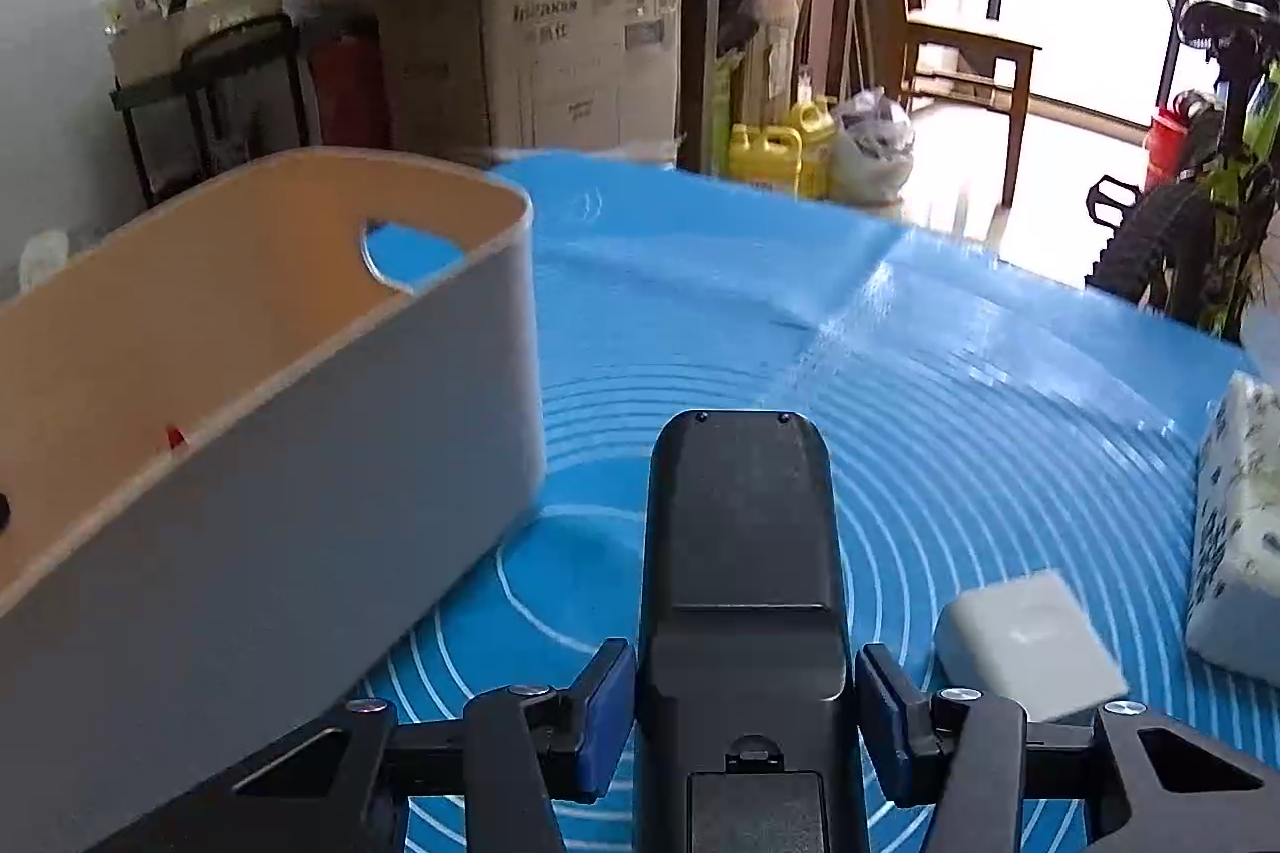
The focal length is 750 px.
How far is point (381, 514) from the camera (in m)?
0.195
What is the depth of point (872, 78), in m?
1.727
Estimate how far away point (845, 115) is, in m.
1.605
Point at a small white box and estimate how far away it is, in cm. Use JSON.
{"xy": [1028, 643], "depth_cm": 21.2}
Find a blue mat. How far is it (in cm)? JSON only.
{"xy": [952, 409], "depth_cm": 34.2}
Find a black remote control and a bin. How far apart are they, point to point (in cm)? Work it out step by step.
Black remote control: at (741, 547), depth ≈ 14.6 cm
Bin: at (250, 428), depth ≈ 13.9 cm
Difference in the image plane ≈ 11.2 cm
Depth difference = 14.6 − 13.9 = 0.7 cm
Total distance = √(difference in the image plane² + depth difference²) = √(11.2² + 0.7²) = 11.2 cm
